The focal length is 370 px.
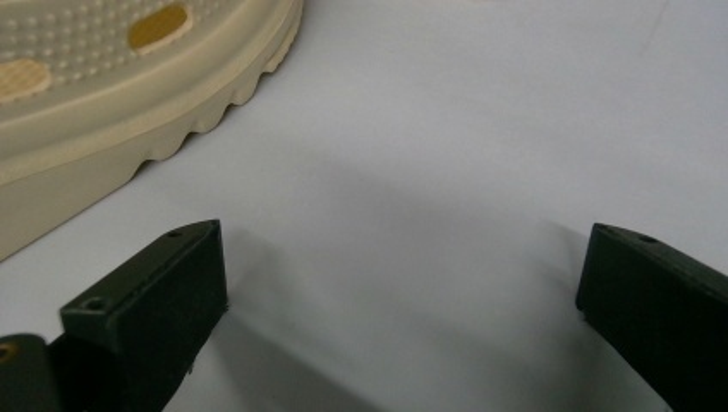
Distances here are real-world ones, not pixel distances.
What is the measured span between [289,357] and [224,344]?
0.058 ft

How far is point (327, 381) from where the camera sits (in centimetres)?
9.7

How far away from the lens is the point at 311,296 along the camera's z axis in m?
0.108

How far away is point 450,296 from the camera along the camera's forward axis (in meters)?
0.107

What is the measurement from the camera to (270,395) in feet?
0.315

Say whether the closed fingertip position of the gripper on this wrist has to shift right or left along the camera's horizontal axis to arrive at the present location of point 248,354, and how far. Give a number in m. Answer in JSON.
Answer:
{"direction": "left", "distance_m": 0.039}

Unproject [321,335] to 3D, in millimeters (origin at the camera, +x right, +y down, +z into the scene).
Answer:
(-11, 36, 102)

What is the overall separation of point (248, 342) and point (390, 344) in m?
0.038

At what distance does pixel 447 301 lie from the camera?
10.6cm

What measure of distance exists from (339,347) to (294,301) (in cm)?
1.8

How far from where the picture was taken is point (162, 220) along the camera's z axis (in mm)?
120

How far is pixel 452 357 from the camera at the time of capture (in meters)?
0.100

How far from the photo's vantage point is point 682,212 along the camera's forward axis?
11.6 centimetres

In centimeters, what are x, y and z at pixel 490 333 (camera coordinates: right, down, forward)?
(3.5, 3.5, 10.2)

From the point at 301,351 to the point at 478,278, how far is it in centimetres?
5.4

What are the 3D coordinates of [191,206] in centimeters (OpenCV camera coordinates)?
(-5.6, 0.0, 12.0)

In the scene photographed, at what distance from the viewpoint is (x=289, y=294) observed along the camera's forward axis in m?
0.108

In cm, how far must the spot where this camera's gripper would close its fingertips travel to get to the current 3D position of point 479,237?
2.7

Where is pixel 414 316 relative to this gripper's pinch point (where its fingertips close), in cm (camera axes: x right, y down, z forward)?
(0.6, 2.5, -0.5)

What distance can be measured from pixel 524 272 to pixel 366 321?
48 millimetres

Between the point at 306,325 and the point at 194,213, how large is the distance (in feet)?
0.166
